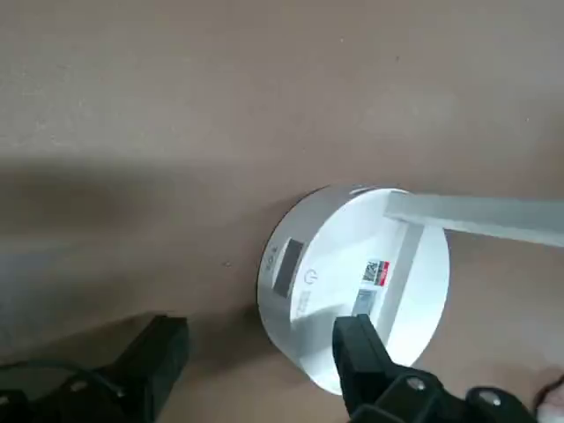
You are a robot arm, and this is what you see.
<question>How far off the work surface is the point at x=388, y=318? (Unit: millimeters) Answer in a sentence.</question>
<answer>Its height is 32 millimetres.</answer>
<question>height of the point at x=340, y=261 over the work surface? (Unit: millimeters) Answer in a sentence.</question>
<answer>Its height is 36 millimetres.</answer>
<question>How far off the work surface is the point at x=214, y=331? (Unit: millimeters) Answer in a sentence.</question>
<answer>Its height is 0 millimetres.</answer>
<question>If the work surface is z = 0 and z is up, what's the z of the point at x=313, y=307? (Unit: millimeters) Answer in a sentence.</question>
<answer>Its height is 36 millimetres.</answer>
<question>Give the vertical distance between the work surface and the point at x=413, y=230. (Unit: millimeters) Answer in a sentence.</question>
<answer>Its height is 32 millimetres.</answer>
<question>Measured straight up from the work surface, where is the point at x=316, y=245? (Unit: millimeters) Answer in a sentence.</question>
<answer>Its height is 36 millimetres.</answer>
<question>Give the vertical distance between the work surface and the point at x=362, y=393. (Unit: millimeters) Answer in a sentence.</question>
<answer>It's 96 millimetres up.</answer>
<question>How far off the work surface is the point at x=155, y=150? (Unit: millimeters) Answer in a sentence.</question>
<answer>It's 0 millimetres up.</answer>
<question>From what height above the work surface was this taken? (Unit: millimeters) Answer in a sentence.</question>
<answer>It's 167 millimetres up.</answer>
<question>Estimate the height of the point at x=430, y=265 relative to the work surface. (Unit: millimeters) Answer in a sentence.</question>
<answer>Its height is 37 millimetres.</answer>
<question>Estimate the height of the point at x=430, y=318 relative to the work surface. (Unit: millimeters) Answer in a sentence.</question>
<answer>It's 37 millimetres up.</answer>
